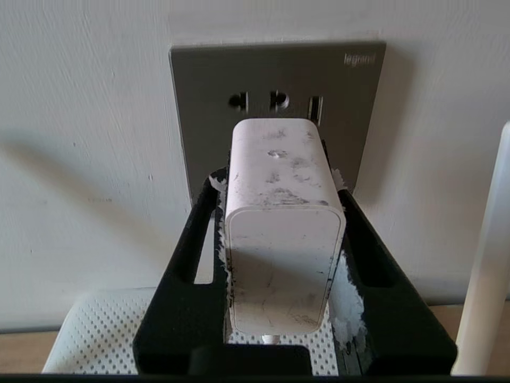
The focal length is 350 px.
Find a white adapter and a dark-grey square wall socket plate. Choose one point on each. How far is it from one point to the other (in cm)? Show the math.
White adapter: at (283, 218), depth ≈ 8.6 cm
Dark-grey square wall socket plate: at (312, 80), depth ≈ 14.3 cm
Gap in the image plane ≈ 5.7 cm
Depth gap = 14.3 − 8.6 = 5.7 cm
Total distance = √(gap in the image plane² + depth gap²) = √(5.7² + 5.7²) = 8.1 cm
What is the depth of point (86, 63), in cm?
14.4
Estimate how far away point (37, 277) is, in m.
0.22
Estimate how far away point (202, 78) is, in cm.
14.0
